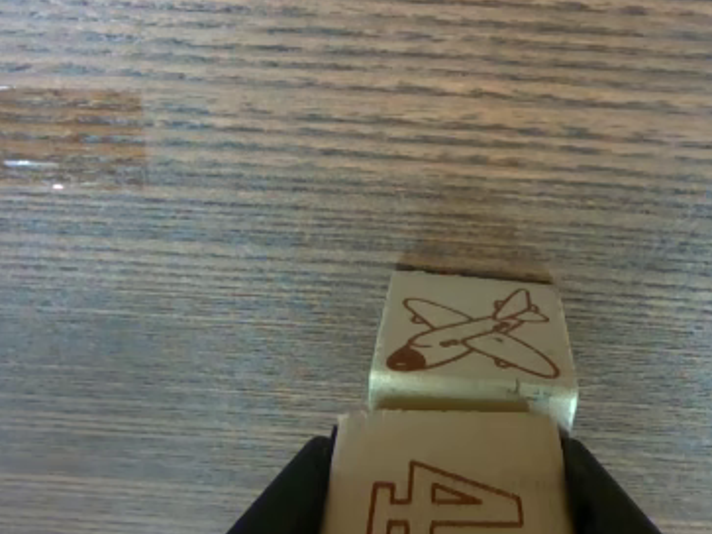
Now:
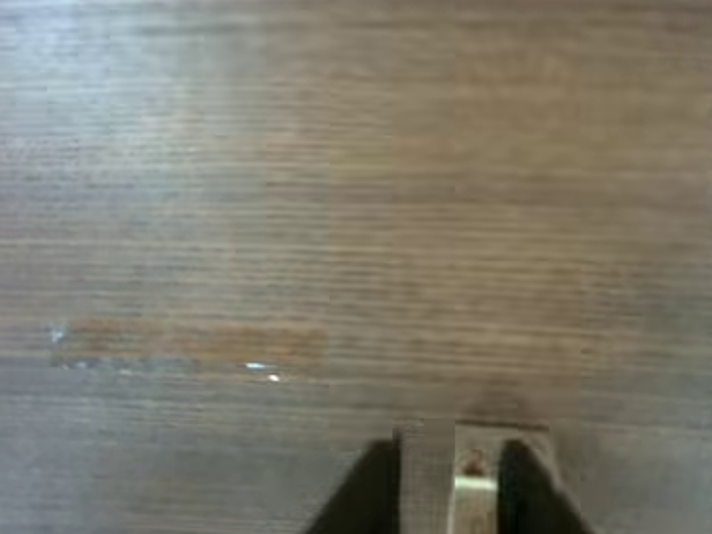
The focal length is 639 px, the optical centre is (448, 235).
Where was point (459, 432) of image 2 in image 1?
[397, 286]
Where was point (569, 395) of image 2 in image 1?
[599, 222]
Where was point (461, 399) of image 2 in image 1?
[401, 227]
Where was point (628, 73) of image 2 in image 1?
out of view
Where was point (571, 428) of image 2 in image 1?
[598, 281]
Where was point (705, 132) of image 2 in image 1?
out of view
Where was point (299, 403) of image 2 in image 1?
[110, 232]
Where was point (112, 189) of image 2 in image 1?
out of view
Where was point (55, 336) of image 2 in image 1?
out of view
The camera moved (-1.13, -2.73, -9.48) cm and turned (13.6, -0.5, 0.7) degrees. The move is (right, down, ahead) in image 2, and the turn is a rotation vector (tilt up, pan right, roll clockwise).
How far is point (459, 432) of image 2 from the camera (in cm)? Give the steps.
In image 1: (397, 286)
Lens distortion: small
With the camera's turn undone = (397, 286) rotated by (-13.6, 0.5, -0.7) degrees = (402, 445)
Disparity in x = 402 − 459 = -57 px
Pixels from centre = 402 − 448 = -46 px
Depth = (focal length × move right − pixels from centre × move ahead) / disparity = (639 × (-1.13) − (-46) × (-9.48)) / (-57) = (-722.07 − 436.08) / (-57) = -1158.15 / (-57) = 20.3 cm
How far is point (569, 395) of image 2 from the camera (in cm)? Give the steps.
In image 1: (599, 222)
Lens distortion: small
With the camera's turn undone = (599, 222) rotated by (-13.6, 0.5, -0.7) degrees = (609, 374)
Disparity in x = 609 − 569 = 40 px
Pixels from centre = 609 − 448 = 161 px
Depth = (focal length × move right − pixels from centre × move ahead) / disparity = (639 × (-1.13) − 161 × (-9.48)) / 40 = (-722.07 − (-1526.28)) / 40 = 804.21 / 40 = 20.1 cm
